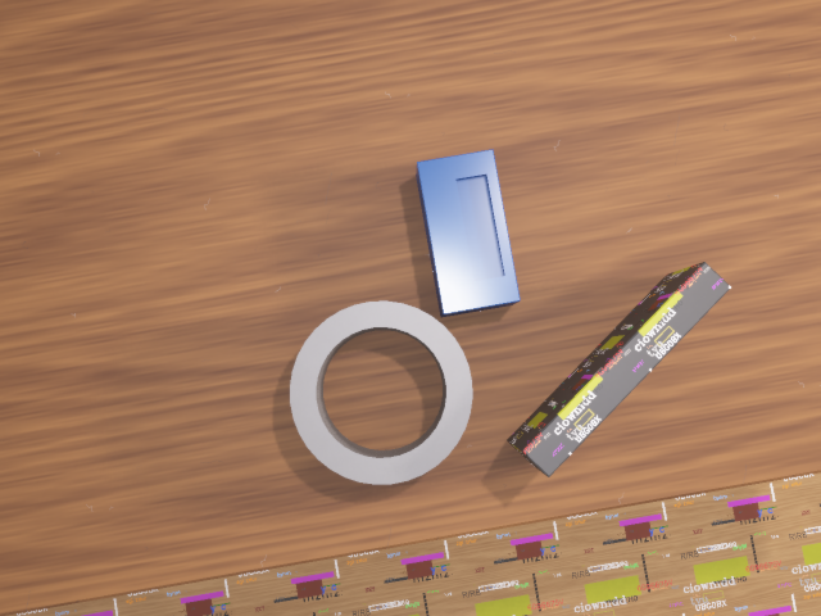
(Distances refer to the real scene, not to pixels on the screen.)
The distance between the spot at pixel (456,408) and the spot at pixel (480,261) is 0.090m.
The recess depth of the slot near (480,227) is 0.005m.
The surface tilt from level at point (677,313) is 0 deg.
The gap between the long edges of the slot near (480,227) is 0.019m.
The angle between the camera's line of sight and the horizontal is 86 deg.
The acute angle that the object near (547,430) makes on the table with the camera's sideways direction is 46 deg.
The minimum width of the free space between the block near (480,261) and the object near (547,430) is 0.057m.
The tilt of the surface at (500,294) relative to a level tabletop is 0 deg.
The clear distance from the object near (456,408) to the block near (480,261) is 0.006m.
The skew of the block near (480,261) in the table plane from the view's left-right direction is 80 deg.
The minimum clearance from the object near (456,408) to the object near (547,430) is 0.031m.
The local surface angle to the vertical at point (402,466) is 90 deg.
